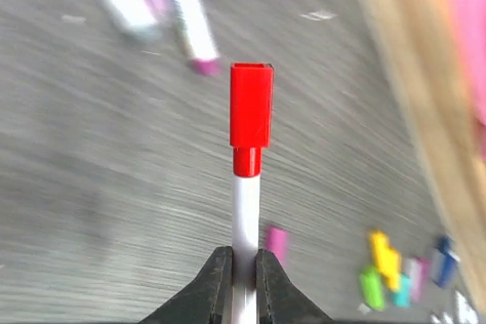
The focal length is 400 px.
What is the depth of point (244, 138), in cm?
11.7
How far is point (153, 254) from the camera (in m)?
0.210
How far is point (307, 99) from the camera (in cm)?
26.9
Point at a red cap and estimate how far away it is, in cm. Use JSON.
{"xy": [251, 80], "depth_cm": 11.1}
